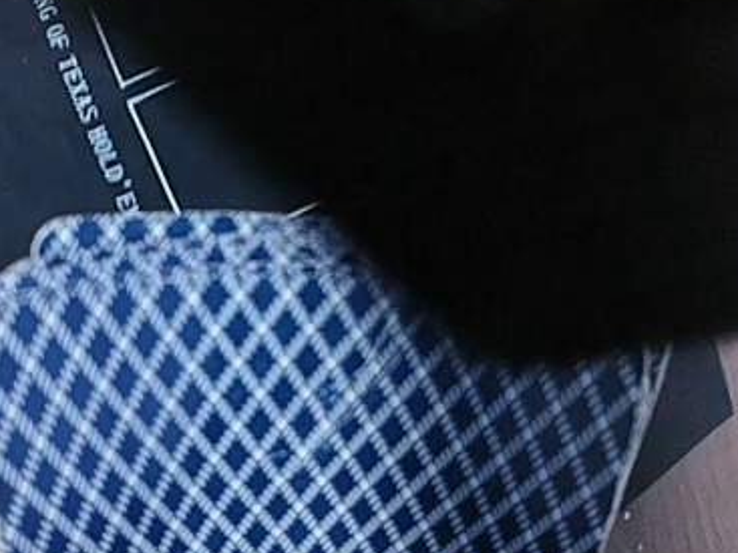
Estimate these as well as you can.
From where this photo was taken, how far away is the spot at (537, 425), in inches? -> Around 2.3 in.
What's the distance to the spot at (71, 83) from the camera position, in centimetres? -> Around 24.6 cm.
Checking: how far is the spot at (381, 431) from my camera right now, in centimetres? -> Around 5.7 cm.
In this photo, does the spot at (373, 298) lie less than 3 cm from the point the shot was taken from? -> No.
